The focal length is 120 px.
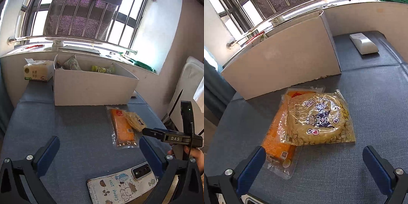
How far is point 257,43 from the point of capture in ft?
1.252

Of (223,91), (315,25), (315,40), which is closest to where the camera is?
(315,25)

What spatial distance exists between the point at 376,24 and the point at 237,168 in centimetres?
51.7

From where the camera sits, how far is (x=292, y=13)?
0.722 metres

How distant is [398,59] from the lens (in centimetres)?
18.3

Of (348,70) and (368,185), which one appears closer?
(368,185)

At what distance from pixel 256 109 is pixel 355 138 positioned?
0.736 ft

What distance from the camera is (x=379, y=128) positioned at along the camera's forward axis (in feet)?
0.400

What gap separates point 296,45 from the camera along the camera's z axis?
18.3cm

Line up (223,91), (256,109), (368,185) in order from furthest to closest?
(223,91) → (256,109) → (368,185)

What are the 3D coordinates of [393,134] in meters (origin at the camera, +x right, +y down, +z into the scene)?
(0.105, 0.037, 0.108)

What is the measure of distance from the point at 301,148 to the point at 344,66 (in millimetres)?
184

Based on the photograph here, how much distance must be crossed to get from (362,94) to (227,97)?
2.532 feet

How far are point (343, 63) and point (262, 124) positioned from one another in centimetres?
21.2

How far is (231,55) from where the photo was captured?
0.735m

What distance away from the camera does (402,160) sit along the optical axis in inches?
3.30

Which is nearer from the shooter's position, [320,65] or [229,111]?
[320,65]

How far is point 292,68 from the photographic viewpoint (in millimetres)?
223

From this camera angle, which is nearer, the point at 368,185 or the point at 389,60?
the point at 368,185

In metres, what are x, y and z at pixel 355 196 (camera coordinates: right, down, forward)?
(0.050, 0.098, 0.084)

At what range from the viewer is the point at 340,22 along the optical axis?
345 millimetres

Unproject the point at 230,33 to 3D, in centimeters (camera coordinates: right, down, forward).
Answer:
(-63.9, -59.6, 71.5)

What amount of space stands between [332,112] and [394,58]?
197mm
